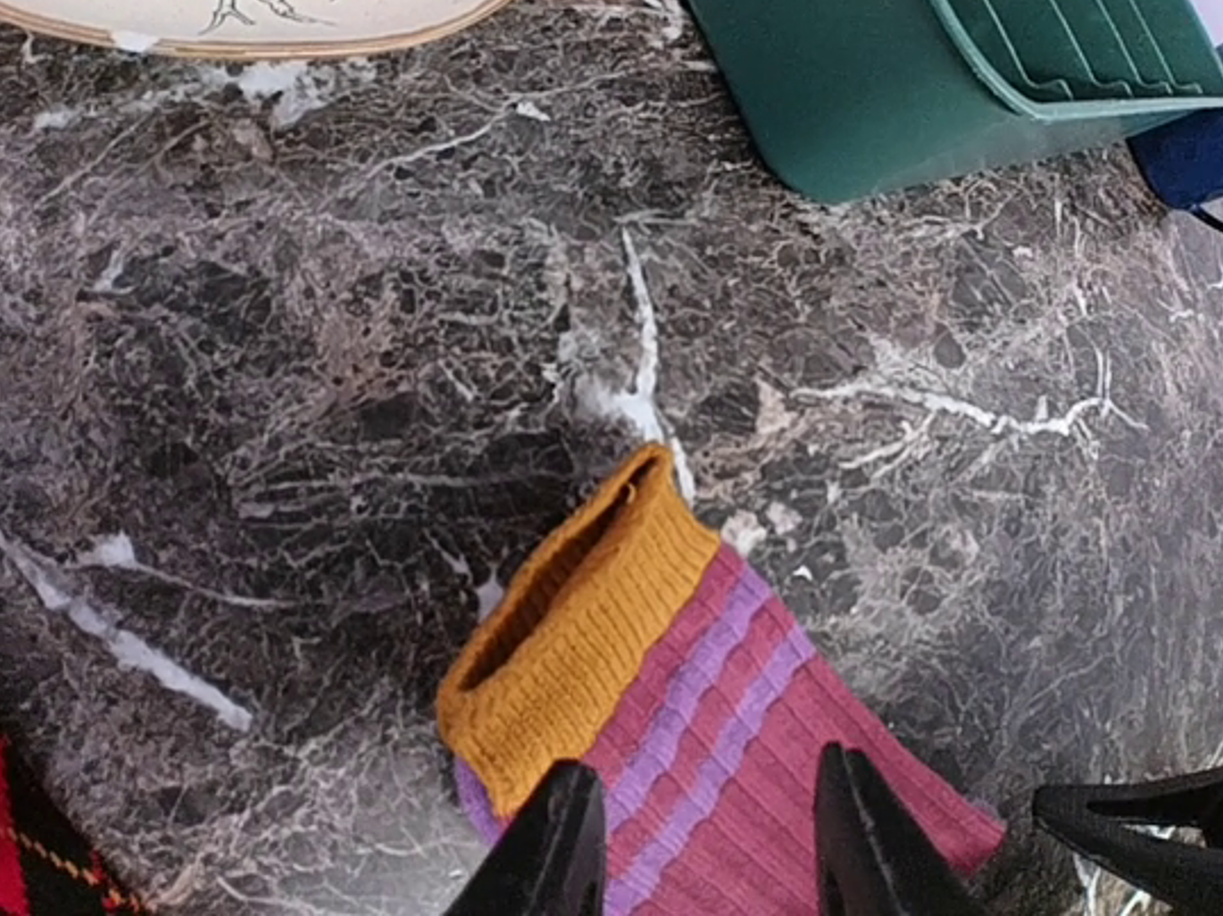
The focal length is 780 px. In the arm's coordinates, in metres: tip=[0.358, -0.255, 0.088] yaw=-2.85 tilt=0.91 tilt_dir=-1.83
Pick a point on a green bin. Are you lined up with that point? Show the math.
Green bin: pixel (926, 1)
Going straight down, the gripper lands at: (535, 727)
Gap right in the picture ≈ 0.058 m
Gap up in the picture ≈ 0.151 m
Picture right, in the arm's axes = (cos(yaw), sin(yaw)) = (cos(-2.85), sin(-2.85)) = (-0.958, -0.287)
Picture up, in the arm's axes = (-sin(yaw), cos(yaw)) = (0.287, -0.958)
Move = gap right · picture right + gap up · picture up = 0.058 · (-0.958, -0.287) + 0.151 · (0.287, -0.958) = (-0.012, -0.161) m
New position = tip + move = (0.358, -0.255) + (-0.012, -0.161) = (0.346, -0.416) m
Length of the move = √((-0.012)² + (-0.161)²) = 0.161 m
Lined up (within 0.02 m)? 0.161 ≥ 0.02, so no
